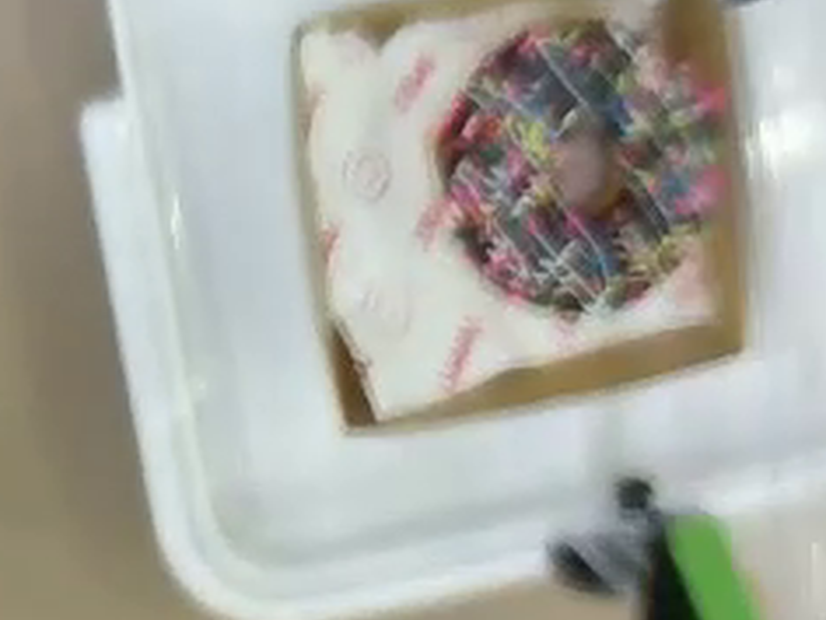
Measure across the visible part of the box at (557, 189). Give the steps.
True size ≈ 14.6 cm
Edges: (304, 229), (743, 161)
Size in pixels = sqrt((743 - 304)^2 + (229 - 161)^2) = 444 px
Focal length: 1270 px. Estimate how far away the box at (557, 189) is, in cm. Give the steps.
Distance from the camera = focal length * true size / size in pixels = 1270 * 14.6 / 444 = 41.8 cm
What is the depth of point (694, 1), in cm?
39.0
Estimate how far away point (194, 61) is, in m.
0.410
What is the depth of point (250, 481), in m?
0.423
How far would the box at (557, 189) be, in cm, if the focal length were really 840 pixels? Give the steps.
Distance from the camera = focal length * true size / size in pixels = 840 * 14.6 / 444 = 27.6 cm
